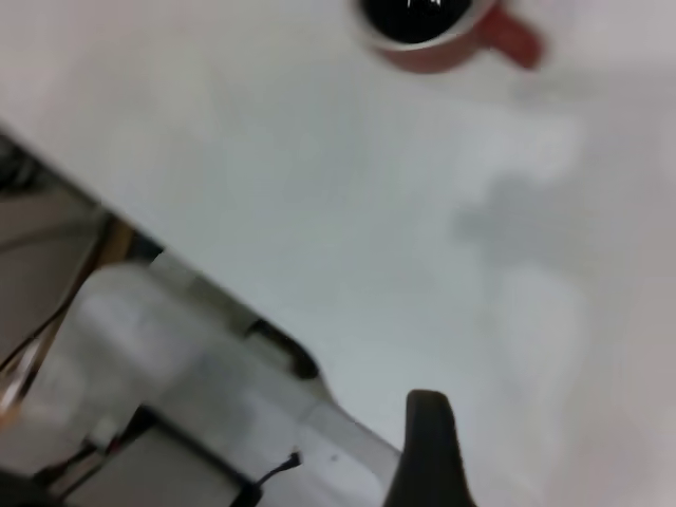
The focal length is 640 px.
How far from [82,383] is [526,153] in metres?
0.720

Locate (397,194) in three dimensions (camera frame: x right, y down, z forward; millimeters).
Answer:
(47, -46, 464)

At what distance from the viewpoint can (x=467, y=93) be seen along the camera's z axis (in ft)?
1.435

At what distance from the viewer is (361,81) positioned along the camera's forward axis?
45.4cm

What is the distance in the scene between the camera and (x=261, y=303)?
0.508 metres

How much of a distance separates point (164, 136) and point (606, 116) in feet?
1.045

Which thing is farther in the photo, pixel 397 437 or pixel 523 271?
pixel 397 437

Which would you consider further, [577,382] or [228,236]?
[228,236]

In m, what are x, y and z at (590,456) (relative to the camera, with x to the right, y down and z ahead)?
(0.186, 0.143, 0.466)

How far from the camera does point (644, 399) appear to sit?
17.70 inches

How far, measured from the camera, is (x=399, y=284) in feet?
1.564

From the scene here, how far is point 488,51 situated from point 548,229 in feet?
0.415

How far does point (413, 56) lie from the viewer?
373 mm

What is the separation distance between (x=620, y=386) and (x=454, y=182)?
0.600 ft

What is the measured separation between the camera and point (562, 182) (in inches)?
17.06

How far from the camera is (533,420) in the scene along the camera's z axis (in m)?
0.472

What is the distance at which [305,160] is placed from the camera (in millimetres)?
476

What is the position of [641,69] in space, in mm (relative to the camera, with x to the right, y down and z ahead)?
(194, -119, 407)

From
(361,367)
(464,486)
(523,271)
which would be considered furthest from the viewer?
(361,367)

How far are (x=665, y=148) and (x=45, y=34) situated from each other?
46.1cm

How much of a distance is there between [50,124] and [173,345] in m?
0.406

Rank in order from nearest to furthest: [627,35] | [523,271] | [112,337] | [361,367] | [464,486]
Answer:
1. [464,486]
2. [627,35]
3. [523,271]
4. [361,367]
5. [112,337]

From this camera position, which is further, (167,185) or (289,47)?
(167,185)
